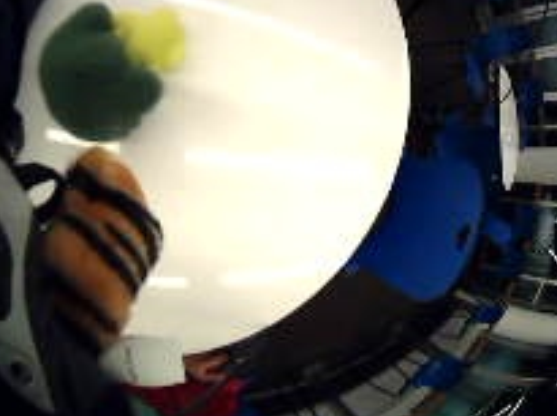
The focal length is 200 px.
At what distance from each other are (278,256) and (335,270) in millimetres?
126

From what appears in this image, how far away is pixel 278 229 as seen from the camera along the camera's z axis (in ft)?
0.940

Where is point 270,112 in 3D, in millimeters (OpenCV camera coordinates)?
(-10, -114, 229)

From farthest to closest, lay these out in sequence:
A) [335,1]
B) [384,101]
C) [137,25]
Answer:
[384,101] > [335,1] > [137,25]

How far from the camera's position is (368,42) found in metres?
0.239

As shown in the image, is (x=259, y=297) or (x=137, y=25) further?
(x=259, y=297)

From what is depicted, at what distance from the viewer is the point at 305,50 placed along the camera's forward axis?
0.704 feet

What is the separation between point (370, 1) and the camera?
0.209 metres

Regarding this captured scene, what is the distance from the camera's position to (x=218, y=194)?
238mm

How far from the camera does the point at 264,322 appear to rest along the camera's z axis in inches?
12.99

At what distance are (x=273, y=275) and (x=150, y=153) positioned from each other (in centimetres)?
23.2

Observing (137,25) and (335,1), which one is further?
(335,1)

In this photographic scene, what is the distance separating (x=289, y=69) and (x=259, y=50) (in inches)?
1.80

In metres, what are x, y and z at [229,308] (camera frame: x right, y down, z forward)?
(-0.070, 0.151, 0.292)

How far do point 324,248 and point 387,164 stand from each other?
18.6cm

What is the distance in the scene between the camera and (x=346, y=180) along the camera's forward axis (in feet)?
1.021

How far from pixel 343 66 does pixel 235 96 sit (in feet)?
0.560

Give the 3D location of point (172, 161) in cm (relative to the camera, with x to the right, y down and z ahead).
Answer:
(-11.6, -4.6, 20.4)

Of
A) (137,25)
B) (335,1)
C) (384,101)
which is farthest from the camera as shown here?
(384,101)

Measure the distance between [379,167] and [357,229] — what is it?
117 millimetres

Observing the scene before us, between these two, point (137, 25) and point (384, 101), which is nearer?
point (137, 25)

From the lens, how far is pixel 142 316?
0.240 m

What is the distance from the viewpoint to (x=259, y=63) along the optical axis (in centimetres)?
20.2
